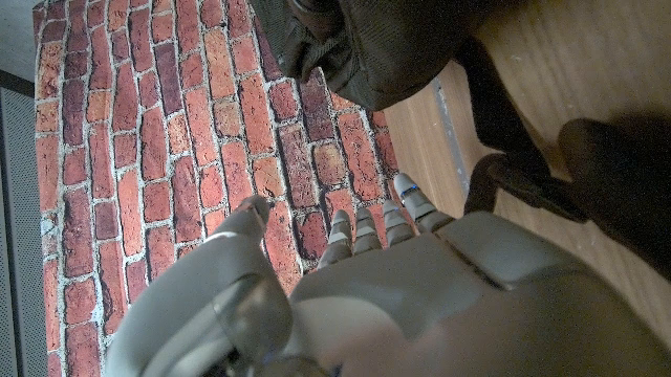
From where the picture was taken, the spot at [204, 122] is about 21.8 in away.
Looking through the camera, the spot at [63, 36] is about 26.9 in away.
From the viewpoint of this photo, the spot at [228, 154] is 21.0 in away.
The z-distance from the camera to the spot at [567, 59] is 4.3 in.
The z-distance from the camera to the spot at [195, 131] is 21.9 in.
From the viewpoint of this photo, the spot at [125, 271] is 20.7 in away.
The depth of the spot at [406, 157] is 16.6 in.
